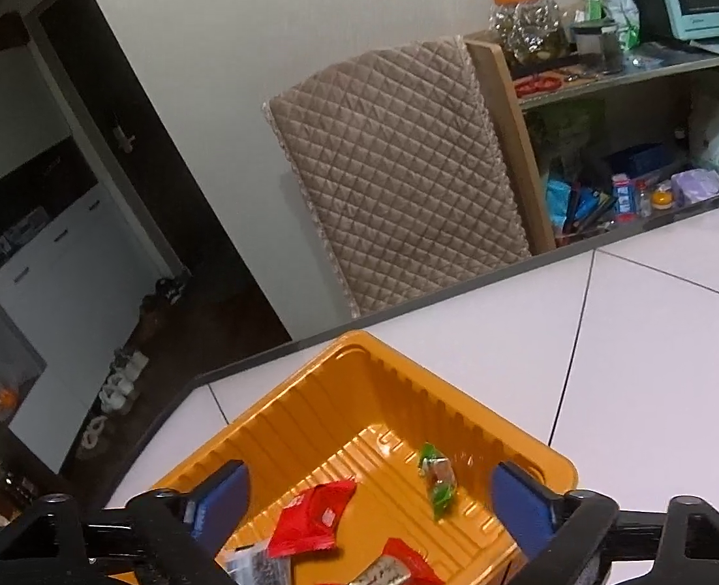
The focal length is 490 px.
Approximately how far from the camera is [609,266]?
1.371ft

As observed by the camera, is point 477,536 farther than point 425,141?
No

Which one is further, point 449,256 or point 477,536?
point 449,256

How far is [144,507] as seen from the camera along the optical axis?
0.081 meters

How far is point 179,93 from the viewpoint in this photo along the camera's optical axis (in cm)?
113.0

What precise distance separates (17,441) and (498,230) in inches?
78.18

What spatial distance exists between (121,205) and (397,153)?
240.1 centimetres

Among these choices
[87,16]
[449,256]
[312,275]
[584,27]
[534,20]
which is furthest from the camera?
[87,16]

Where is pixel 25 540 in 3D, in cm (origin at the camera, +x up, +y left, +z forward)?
(-4.2, 6.1, 6.3)

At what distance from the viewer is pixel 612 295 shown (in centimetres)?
38.5

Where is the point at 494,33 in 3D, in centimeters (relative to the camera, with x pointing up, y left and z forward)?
(58.1, -28.9, 94.0)

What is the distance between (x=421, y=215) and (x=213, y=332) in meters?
1.631

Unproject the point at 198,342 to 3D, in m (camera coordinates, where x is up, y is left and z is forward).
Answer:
(-0.240, 0.819, 2.365)

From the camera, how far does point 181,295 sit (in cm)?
291.1

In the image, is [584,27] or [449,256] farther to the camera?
[449,256]

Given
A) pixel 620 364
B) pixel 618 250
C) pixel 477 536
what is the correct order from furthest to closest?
pixel 618 250
pixel 620 364
pixel 477 536

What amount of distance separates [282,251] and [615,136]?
987 mm

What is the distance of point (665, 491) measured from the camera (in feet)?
0.753

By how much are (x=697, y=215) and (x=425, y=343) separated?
32.6 cm

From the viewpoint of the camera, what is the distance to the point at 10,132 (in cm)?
202.8

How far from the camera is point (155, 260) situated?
2.996 meters

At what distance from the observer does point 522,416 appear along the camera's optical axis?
0.324 meters

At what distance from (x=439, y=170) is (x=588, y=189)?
1.108ft
